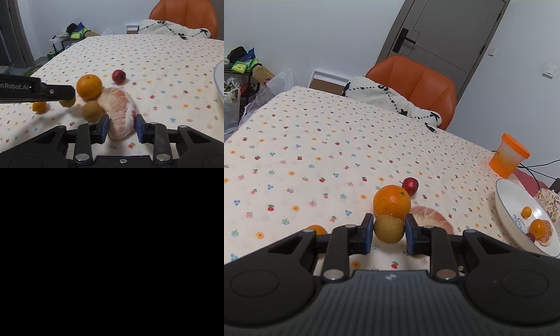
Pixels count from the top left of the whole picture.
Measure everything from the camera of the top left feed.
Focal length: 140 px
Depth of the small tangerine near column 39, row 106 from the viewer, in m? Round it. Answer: 0.19 m
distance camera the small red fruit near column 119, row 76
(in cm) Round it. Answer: 23 cm
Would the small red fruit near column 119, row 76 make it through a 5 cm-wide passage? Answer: Yes
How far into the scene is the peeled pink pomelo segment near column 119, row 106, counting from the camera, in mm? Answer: 146 mm
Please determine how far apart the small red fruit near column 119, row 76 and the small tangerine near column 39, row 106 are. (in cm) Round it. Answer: 14 cm
